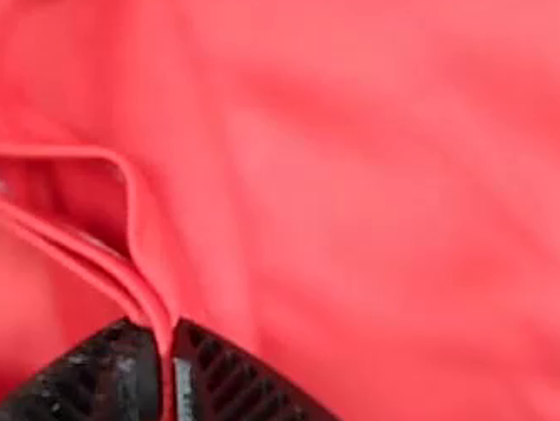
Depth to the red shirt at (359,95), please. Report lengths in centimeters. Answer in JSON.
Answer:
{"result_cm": 13.5}
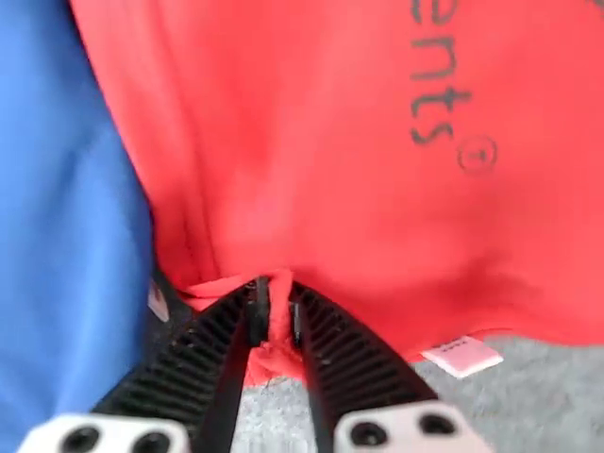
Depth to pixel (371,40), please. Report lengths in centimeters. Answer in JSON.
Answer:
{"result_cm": 10.6}
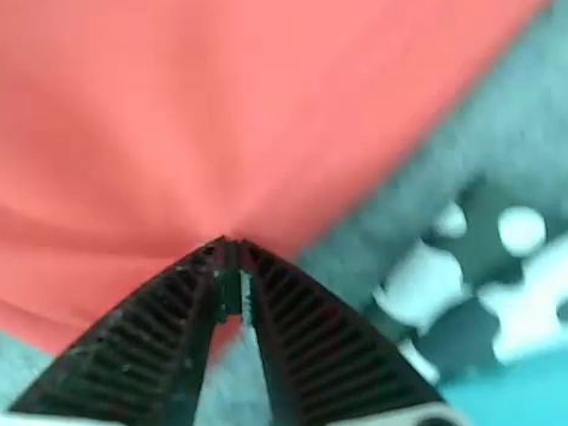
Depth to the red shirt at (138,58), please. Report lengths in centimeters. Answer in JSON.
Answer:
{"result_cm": 12.8}
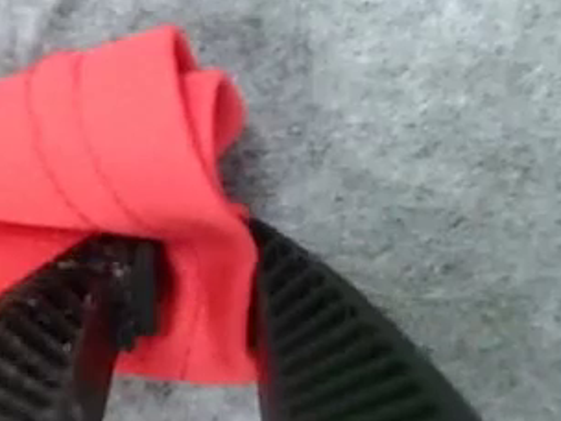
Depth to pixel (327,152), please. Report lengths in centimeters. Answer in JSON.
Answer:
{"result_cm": 12.1}
